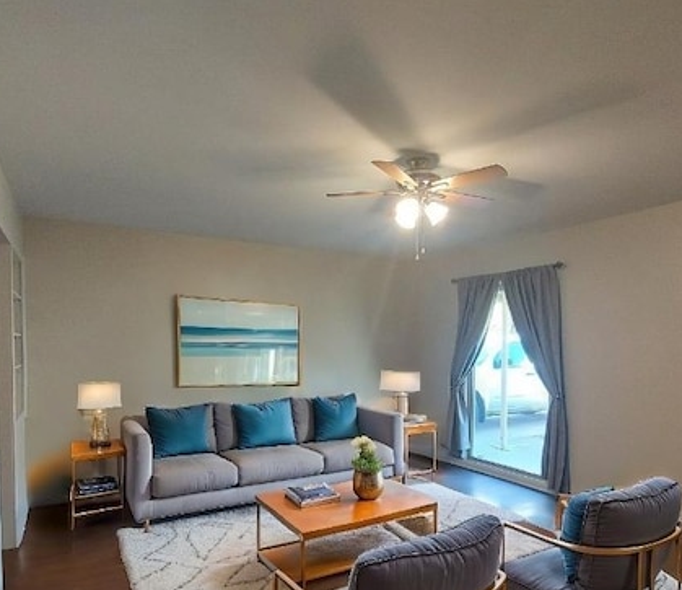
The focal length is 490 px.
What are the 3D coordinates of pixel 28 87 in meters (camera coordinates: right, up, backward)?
(-1.28, 0.83, -2.13)

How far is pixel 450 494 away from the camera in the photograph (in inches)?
163

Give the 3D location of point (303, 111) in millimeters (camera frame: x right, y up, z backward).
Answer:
(-166, 799, -2296)

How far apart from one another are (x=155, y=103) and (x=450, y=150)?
147 cm

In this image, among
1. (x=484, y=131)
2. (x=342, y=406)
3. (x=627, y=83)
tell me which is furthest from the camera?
(x=342, y=406)

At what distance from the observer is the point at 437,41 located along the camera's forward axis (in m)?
1.79

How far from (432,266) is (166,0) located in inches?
178

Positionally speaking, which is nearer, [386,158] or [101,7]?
[101,7]

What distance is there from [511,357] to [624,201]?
203cm

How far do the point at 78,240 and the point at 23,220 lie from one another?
0.41 meters

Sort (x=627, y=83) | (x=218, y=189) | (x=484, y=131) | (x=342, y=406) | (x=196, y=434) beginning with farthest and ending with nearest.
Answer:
1. (x=342, y=406)
2. (x=196, y=434)
3. (x=218, y=189)
4. (x=484, y=131)
5. (x=627, y=83)

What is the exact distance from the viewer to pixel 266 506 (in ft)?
9.48

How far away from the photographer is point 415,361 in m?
5.97

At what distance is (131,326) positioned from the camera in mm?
4432

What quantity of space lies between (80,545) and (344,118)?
315 cm

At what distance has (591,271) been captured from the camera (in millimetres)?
4103

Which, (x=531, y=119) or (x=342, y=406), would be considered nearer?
(x=531, y=119)

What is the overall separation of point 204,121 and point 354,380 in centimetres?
377

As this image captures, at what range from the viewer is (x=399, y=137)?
2.54 metres

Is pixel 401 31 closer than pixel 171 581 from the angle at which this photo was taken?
Yes

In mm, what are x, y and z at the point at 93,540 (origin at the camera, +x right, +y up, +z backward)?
(-1714, -1705, -3209)

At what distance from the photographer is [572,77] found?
6.55ft

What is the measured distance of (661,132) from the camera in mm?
2467
